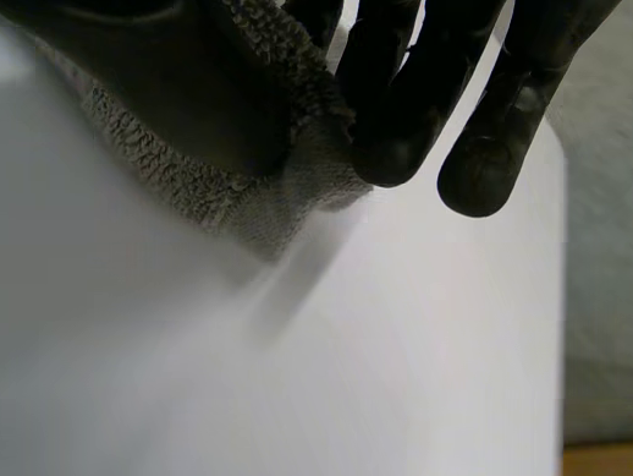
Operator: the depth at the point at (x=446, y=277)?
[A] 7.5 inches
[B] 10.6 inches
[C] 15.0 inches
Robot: [B]
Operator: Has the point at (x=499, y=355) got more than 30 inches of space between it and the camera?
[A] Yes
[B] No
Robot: [B]
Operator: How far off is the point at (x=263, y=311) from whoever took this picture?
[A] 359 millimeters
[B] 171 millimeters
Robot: [B]
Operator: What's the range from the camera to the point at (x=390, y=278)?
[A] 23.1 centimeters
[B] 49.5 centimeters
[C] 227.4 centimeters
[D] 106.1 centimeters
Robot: [A]
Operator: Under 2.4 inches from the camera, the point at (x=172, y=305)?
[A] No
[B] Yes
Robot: [A]
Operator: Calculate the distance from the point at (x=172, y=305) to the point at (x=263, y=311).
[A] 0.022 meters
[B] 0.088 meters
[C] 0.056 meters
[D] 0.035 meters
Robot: [D]
